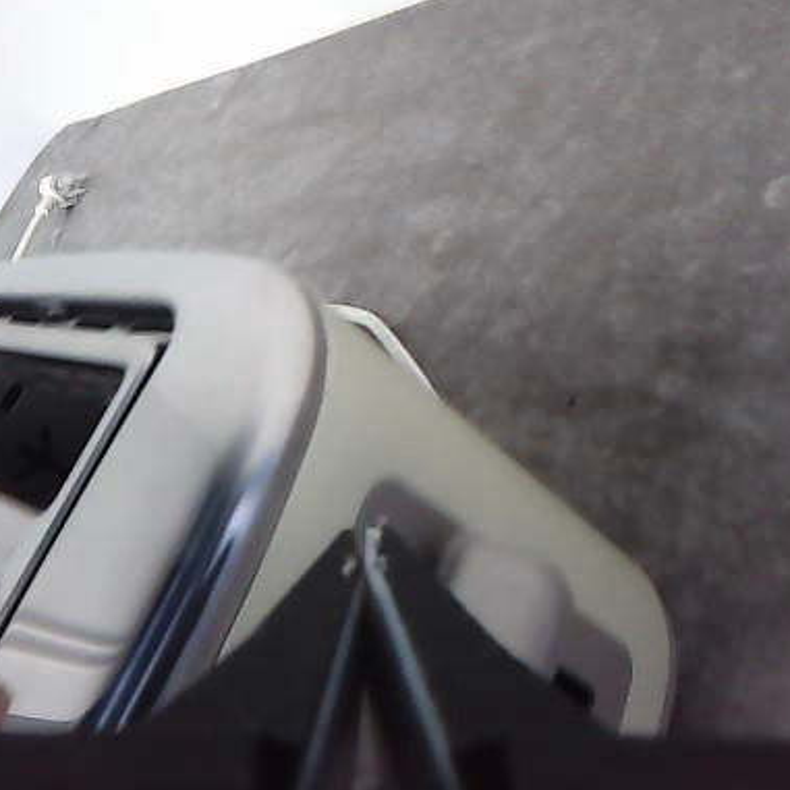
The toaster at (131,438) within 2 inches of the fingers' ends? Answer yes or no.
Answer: No.
